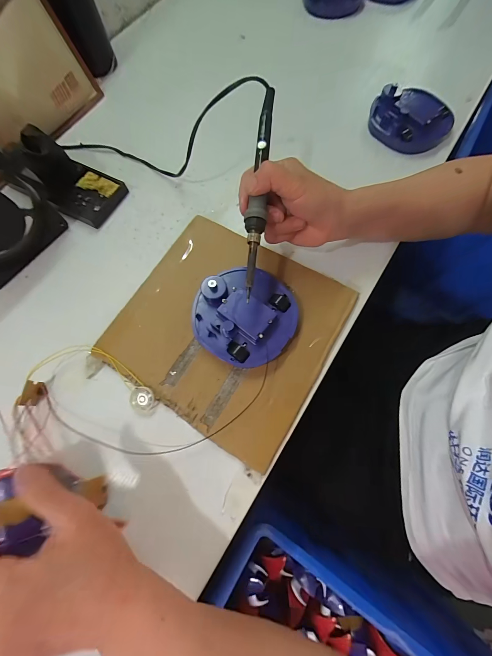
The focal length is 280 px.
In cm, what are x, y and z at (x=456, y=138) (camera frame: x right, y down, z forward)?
(30.2, -27.3, 39.6)

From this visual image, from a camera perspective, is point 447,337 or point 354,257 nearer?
point 354,257

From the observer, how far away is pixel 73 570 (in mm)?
179

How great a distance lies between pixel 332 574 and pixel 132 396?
34.2 centimetres

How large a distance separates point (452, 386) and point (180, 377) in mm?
302

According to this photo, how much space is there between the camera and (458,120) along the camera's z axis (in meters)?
0.40

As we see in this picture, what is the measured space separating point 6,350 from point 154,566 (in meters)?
0.28

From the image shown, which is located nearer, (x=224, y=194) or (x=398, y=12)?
(x=224, y=194)

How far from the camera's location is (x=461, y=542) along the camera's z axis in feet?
0.89

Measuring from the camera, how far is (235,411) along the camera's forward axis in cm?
27.8

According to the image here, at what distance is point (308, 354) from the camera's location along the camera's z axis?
29.9 centimetres

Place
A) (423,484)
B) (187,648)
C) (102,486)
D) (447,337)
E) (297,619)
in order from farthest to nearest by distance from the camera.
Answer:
1. (297,619)
2. (447,337)
3. (423,484)
4. (102,486)
5. (187,648)

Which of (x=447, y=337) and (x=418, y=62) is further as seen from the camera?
(x=418, y=62)

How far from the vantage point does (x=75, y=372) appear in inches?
11.94

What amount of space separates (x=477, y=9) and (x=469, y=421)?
29.94 inches

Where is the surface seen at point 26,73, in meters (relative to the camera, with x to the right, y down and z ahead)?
(-0.284, -0.328, 0.357)

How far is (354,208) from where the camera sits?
0.27m

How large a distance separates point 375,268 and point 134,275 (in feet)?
0.97

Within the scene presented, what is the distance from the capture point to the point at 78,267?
34.4 centimetres

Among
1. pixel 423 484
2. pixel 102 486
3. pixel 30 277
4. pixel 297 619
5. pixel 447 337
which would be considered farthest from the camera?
pixel 297 619

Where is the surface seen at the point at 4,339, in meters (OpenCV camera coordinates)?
(-0.287, 0.014, 0.328)

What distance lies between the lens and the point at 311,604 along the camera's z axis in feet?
1.58

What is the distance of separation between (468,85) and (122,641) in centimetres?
92.3
